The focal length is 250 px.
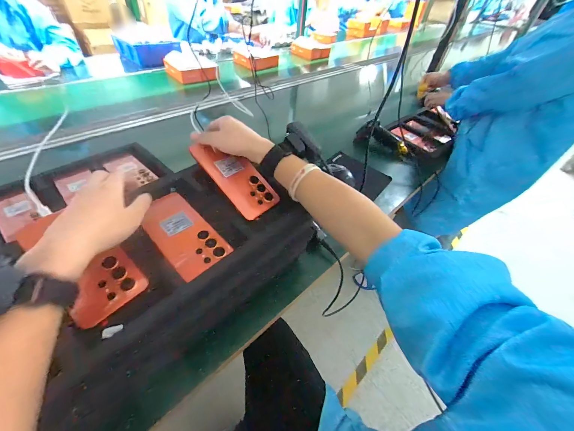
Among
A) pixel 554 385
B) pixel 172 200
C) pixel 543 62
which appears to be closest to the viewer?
pixel 554 385

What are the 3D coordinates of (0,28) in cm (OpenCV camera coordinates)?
(-120.5, -78.5, 103.4)

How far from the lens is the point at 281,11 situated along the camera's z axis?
196.0cm

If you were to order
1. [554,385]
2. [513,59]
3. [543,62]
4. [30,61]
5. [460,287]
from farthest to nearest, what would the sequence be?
1. [30,61]
2. [513,59]
3. [543,62]
4. [460,287]
5. [554,385]

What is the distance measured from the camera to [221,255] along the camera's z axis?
0.35 meters

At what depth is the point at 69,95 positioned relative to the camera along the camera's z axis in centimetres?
119.8

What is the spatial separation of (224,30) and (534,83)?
149.7 cm

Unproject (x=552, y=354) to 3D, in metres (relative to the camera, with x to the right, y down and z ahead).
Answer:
(0.189, 0.099, 0.176)

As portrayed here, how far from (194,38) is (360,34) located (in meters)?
1.32

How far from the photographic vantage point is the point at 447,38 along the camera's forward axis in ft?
3.52

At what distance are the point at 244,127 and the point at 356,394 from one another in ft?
3.77

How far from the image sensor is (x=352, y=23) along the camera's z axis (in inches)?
78.92

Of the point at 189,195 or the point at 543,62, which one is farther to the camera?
the point at 543,62

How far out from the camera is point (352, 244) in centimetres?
35.2

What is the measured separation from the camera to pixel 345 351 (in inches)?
42.86

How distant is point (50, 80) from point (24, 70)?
0.09 meters

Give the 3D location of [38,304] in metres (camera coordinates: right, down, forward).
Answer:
(-0.202, 0.072, 0.200)

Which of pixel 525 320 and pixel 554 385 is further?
pixel 525 320

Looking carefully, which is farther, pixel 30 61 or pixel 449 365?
pixel 30 61

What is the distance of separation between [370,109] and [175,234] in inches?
38.66

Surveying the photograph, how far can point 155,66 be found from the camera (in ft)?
3.89

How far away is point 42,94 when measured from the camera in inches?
44.38

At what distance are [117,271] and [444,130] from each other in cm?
106.1
